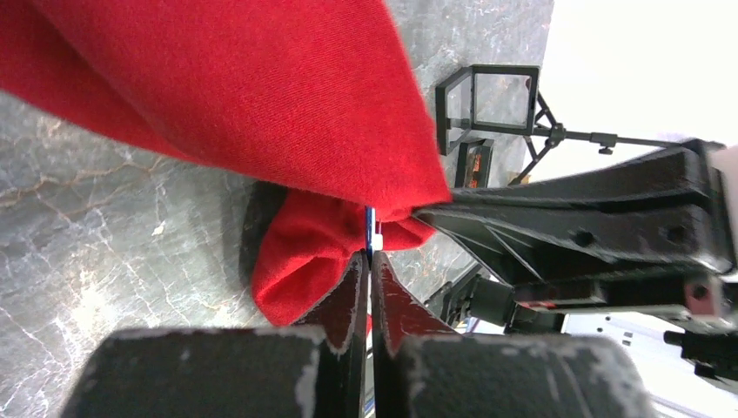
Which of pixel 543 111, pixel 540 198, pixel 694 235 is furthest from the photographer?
pixel 543 111

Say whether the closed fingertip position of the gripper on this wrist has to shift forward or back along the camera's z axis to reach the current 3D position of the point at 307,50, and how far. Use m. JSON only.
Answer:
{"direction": "back", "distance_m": 0.018}

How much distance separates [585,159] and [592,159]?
0.012 meters

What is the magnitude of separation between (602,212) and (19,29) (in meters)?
0.221

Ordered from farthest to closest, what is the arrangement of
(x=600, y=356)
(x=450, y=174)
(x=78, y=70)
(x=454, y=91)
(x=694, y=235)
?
(x=450, y=174), (x=454, y=91), (x=694, y=235), (x=78, y=70), (x=600, y=356)

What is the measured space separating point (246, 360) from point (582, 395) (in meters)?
0.028

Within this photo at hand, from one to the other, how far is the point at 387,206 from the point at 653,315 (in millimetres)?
142

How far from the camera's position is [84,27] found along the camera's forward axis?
0.334 feet

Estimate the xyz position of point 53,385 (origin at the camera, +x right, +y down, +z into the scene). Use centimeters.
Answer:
(-11.7, 6.3, 13.5)

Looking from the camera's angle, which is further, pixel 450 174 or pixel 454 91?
pixel 450 174

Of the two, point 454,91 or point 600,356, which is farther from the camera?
point 454,91

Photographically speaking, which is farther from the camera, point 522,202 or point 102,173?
point 522,202

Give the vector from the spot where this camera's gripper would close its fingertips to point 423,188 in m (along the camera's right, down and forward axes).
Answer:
(0.024, -0.029, 0.025)

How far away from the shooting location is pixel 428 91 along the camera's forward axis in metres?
0.333

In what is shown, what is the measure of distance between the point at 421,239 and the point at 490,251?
40 mm

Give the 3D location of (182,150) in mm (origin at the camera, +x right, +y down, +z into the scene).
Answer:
(-68, -21, 133)

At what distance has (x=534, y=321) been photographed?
1.643 feet

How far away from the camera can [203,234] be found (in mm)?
174

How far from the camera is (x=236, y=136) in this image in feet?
0.414

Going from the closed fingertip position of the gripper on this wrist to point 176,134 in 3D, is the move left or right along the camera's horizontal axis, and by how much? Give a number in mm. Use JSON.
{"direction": "left", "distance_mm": 64}

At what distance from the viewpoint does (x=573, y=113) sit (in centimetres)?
72.4

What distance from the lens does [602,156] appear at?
2.334ft

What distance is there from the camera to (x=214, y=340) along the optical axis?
3.3cm

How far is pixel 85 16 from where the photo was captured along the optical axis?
100 mm

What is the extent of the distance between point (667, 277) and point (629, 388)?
6.73 inches

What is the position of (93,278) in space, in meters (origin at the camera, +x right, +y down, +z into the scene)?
(-0.105, 0.025, 0.138)

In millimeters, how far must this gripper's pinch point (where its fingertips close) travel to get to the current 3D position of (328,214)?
54
